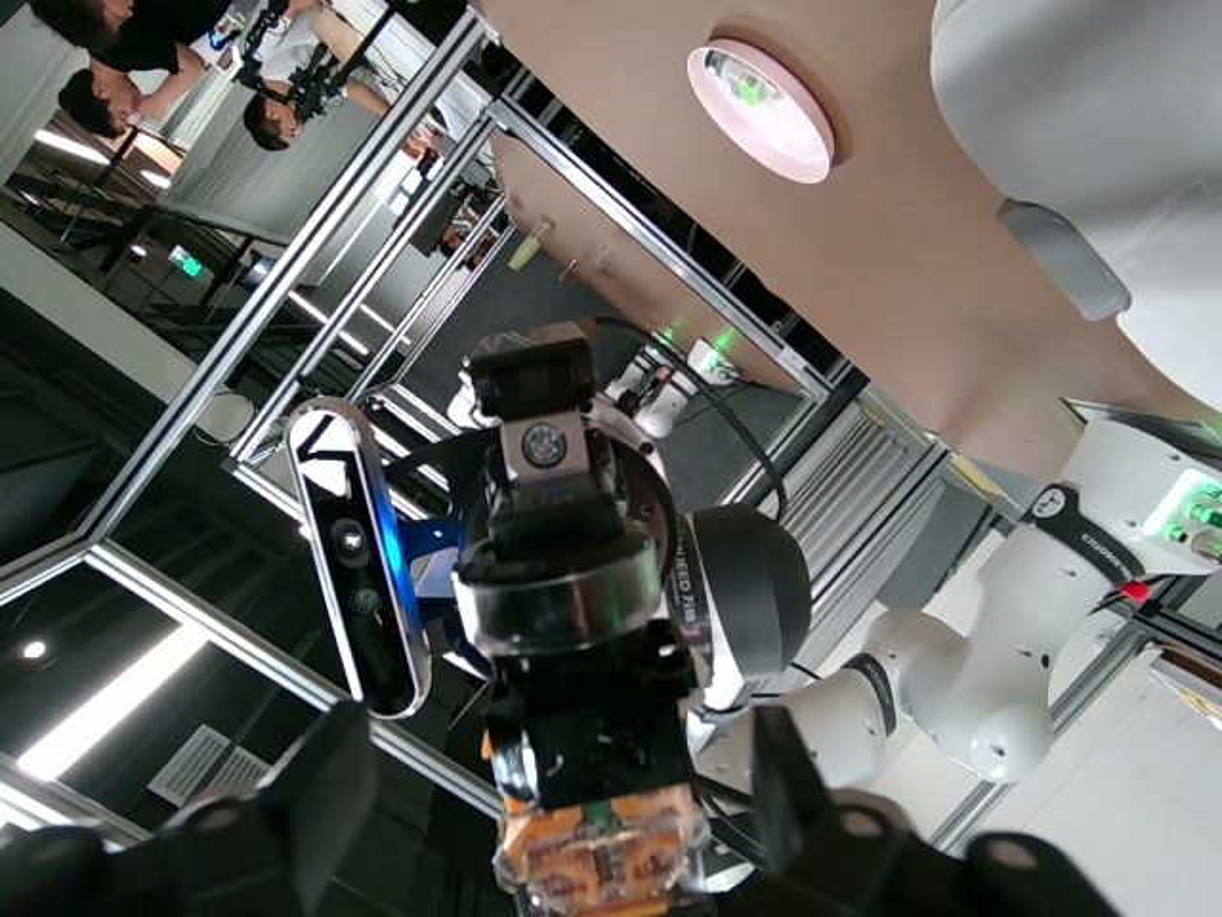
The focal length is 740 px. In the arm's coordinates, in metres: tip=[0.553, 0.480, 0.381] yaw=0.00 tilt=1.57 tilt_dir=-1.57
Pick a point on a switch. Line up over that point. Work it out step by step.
Switch: pixel (596, 841)
Going straight down, the gripper lands: above the image
Offset right in the image: about 0.048 m
Offset up in the image: about -0.066 m
Image right, in the arm's axes = (cos(yaw), sin(yaw)) = (cos(0.00), sin(0.00)) = (1.000, 0.000)
Image up, in the arm's axes = (-sin(yaw), cos(yaw)) = (0.000, 1.000)
Move = offset right * image right + offset up * image up = 0.048 * (1.000, 0.000) + (-0.066) * (0.000, 1.000) = (0.048, -0.066) m
Target = tip + move = (0.553, 0.480) + (0.048, -0.066) = (0.601, 0.414) m
Distance to move = sqrt(0.048^2 + (-0.066)^2) = 0.082 m
Lined up before the move (within 0.02 m)? 0.082 >= 0.02, so no
